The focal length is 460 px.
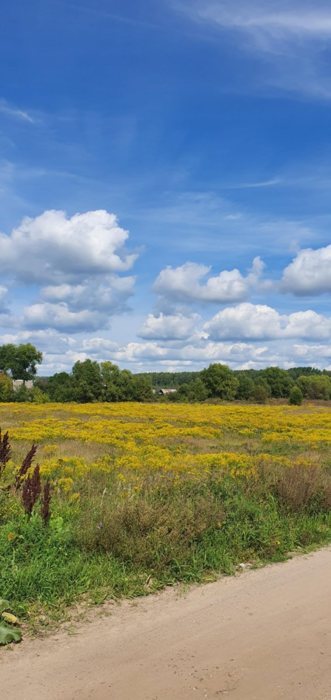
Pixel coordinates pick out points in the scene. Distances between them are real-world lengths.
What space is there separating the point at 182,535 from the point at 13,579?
2250 millimetres

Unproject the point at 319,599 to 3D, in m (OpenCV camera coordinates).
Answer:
(1.72, 2.80, 5.18)

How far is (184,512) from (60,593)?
2.09 meters

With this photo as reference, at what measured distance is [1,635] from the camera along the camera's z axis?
164 inches

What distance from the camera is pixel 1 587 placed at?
4824mm

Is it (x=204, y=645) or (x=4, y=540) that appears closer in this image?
(x=204, y=645)

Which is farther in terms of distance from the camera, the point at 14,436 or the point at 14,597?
the point at 14,436

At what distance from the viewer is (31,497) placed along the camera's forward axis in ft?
20.2

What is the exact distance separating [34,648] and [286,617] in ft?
8.24

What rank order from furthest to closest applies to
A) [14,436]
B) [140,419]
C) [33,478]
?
[140,419], [14,436], [33,478]

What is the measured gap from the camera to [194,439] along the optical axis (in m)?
22.5

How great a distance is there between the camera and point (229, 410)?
49.7 m

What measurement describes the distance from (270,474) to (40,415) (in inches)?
1247

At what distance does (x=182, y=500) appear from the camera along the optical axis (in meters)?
7.04

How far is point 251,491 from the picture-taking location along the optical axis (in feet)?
26.6

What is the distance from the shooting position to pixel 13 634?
13.8 ft

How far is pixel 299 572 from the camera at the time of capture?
5.96 m

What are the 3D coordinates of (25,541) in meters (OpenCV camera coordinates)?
(-1.68, 2.30, 5.57)

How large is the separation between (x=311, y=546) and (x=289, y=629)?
8.14 feet

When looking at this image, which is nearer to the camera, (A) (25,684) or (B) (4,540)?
(A) (25,684)

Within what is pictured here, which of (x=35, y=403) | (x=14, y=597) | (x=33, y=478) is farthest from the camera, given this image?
(x=35, y=403)

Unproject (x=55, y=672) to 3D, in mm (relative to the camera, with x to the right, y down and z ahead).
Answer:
(-902, 2640, 3797)

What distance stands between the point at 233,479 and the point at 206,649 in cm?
463
